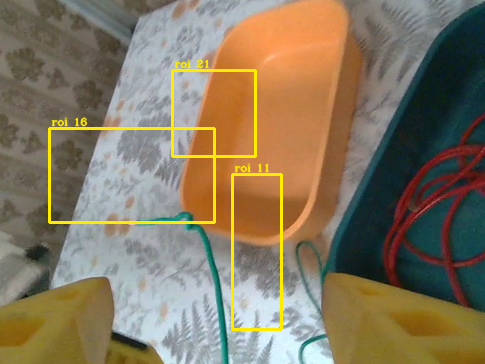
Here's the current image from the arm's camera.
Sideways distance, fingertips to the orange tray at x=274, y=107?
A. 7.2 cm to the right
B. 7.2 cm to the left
A. 7.2 cm to the right
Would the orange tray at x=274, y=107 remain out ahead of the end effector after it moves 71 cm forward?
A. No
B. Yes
A. No
